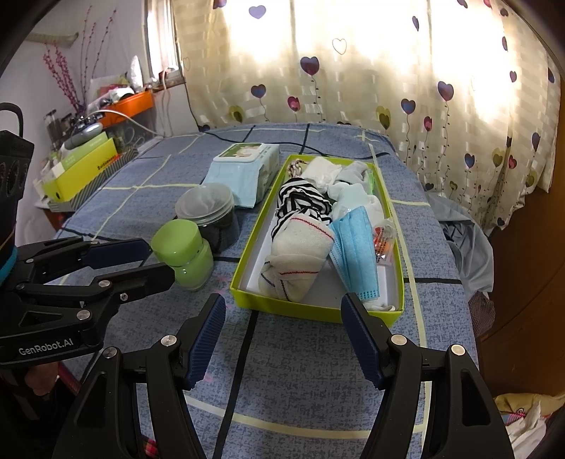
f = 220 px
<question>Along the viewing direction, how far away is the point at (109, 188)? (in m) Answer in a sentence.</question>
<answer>The camera is separated from the point at (109, 188) by 0.413 m.</answer>
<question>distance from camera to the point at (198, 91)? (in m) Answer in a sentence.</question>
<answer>The point at (198, 91) lies at roughly 0.543 m from the camera.</answer>
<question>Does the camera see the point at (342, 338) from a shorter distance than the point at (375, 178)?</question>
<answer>Yes</answer>
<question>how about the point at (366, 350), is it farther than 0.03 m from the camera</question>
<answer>Yes</answer>
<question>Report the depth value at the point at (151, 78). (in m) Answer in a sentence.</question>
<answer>In camera coordinates, the point at (151, 78) has a depth of 0.560 m.</answer>
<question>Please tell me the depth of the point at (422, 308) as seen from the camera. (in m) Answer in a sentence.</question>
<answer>The distance from the camera to the point at (422, 308) is 0.182 m.</answer>
